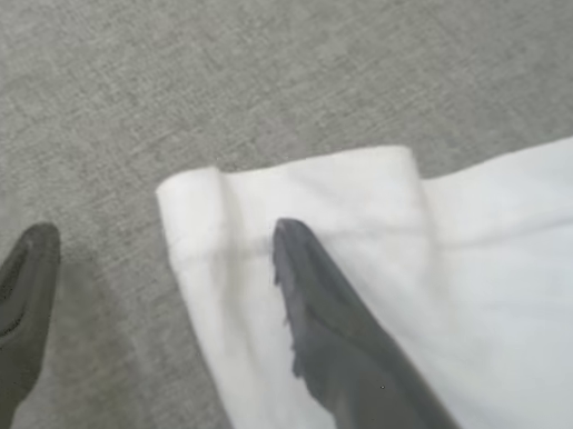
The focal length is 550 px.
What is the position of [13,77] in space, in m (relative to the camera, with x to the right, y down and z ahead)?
(-0.058, -0.030, 0.106)

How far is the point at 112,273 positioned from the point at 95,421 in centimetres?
2.6

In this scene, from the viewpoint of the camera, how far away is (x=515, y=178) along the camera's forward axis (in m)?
0.116

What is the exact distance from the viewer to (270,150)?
111 mm

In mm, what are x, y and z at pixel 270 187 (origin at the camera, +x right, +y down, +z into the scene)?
(-3, -5, 108)

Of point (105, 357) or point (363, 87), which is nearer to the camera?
point (105, 357)

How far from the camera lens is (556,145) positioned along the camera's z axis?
4.73 inches

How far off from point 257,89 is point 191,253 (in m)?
0.038

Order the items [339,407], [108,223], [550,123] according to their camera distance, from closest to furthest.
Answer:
[339,407], [108,223], [550,123]

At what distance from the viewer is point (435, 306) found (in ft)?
0.348

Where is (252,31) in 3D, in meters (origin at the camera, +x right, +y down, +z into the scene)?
(-0.007, -0.040, 0.118)

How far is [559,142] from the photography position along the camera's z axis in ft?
0.396

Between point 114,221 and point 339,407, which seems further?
point 114,221

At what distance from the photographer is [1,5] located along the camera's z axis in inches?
4.39

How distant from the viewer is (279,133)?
112mm

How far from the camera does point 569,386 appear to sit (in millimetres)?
106

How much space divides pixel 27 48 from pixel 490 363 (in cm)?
11.0

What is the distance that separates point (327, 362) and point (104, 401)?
4.1 cm

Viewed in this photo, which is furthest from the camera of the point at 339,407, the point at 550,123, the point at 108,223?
the point at 550,123

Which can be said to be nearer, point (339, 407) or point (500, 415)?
point (339, 407)

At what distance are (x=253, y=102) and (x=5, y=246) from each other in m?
0.058

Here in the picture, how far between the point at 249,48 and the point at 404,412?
7.9cm

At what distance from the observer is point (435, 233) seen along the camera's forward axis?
0.360 ft
